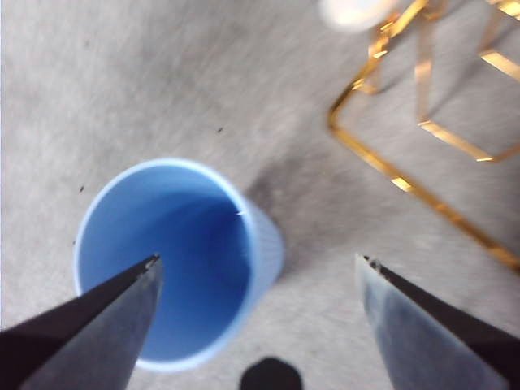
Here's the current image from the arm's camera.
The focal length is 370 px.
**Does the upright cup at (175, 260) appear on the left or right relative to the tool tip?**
Left

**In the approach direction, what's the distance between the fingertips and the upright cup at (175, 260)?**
8.2 cm

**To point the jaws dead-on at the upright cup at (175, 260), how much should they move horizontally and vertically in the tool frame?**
Left by 5.4 cm, down by 4.2 cm

